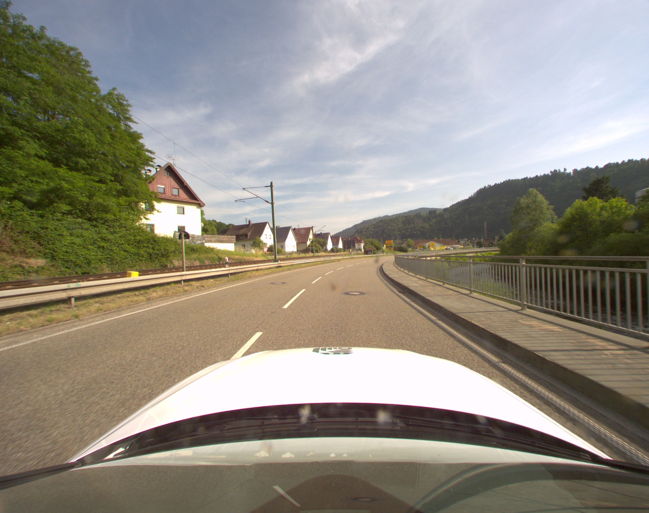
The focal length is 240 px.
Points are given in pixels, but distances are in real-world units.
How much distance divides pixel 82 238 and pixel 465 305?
1980 centimetres

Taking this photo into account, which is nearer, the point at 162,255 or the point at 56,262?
the point at 56,262

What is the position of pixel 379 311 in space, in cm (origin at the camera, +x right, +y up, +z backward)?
(133, -147, -638)

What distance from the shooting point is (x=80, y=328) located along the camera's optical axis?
16.1 feet

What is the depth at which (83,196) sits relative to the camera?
14.1 m

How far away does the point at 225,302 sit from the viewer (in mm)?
7634

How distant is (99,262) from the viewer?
557 inches

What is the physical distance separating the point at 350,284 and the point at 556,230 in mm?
37799

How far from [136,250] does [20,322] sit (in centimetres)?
1427

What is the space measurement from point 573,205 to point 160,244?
161 ft

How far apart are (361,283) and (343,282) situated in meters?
1.09

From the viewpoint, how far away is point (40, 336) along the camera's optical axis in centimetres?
439

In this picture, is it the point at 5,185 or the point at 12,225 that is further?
the point at 5,185

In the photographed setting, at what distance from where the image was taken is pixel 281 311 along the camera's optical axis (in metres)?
6.36

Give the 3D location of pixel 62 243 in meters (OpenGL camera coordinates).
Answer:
(-13.98, 0.57, -12.75)

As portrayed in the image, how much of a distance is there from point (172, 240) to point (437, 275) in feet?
65.1

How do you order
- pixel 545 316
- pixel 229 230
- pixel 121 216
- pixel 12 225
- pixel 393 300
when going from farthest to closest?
pixel 229 230
pixel 121 216
pixel 12 225
pixel 393 300
pixel 545 316

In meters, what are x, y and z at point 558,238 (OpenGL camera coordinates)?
(28.89, 2.02, -30.61)

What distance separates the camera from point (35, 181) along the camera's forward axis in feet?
41.6

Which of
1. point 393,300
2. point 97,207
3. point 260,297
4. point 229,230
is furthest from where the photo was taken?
point 229,230

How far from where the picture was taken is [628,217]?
25498mm

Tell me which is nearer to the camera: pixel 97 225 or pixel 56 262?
pixel 56 262

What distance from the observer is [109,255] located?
14.7m
